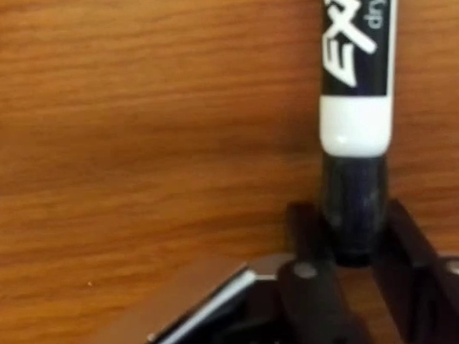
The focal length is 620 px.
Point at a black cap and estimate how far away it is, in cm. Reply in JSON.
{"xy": [352, 175], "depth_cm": 14.7}
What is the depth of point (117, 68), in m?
0.173
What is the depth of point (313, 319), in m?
0.104
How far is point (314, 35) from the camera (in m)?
0.166
